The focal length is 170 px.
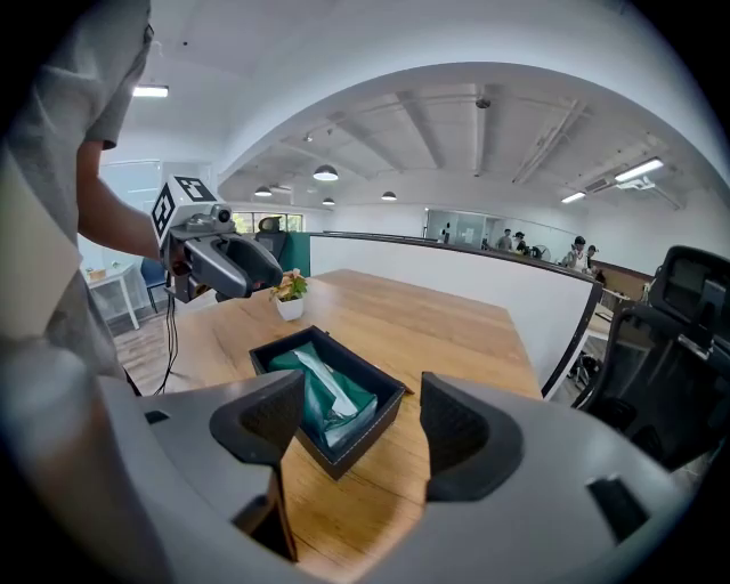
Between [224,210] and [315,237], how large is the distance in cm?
120.6

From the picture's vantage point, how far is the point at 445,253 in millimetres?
856

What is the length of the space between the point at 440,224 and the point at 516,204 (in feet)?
8.899

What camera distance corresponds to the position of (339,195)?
278.32 inches

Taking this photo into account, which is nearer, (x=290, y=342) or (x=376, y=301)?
(x=290, y=342)

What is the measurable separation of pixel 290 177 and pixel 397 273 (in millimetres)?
6742

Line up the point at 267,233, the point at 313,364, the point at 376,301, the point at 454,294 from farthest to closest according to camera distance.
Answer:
1. the point at 267,233
2. the point at 454,294
3. the point at 376,301
4. the point at 313,364

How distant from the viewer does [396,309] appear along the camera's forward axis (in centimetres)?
65.5

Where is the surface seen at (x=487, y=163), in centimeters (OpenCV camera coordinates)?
(371.4, -383.5, 395.7)

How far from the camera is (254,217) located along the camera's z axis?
17.257 ft

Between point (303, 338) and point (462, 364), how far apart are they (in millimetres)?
374

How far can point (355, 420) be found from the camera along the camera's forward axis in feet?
0.570

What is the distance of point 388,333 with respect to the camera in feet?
1.621

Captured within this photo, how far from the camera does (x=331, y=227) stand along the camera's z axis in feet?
24.552

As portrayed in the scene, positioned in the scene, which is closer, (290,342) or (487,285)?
(290,342)

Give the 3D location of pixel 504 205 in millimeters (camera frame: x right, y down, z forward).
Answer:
(4581, -2742, 4499)

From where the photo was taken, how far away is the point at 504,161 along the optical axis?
11.372ft

